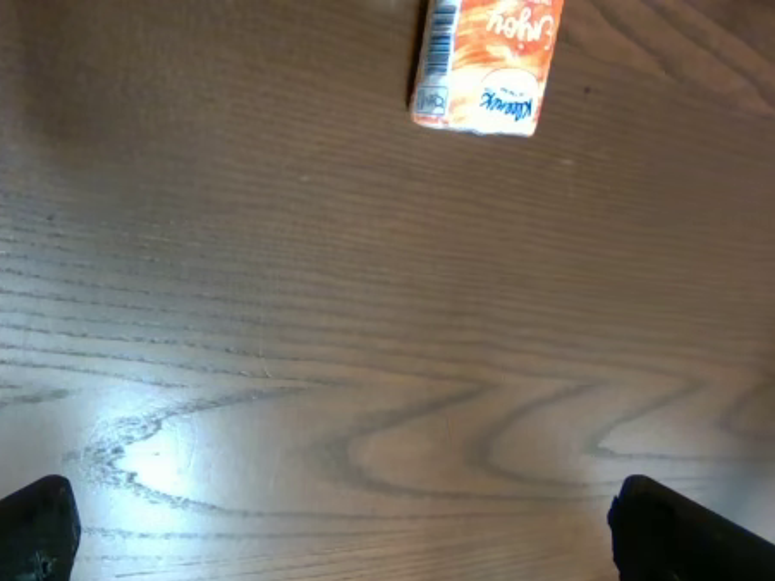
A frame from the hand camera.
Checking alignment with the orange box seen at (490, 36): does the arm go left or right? Right
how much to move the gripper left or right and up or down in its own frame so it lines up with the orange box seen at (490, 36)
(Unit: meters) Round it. Right: 0.06 m, then up: 0.07 m
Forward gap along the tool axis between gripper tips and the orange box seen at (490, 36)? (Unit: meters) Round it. 0.18 m
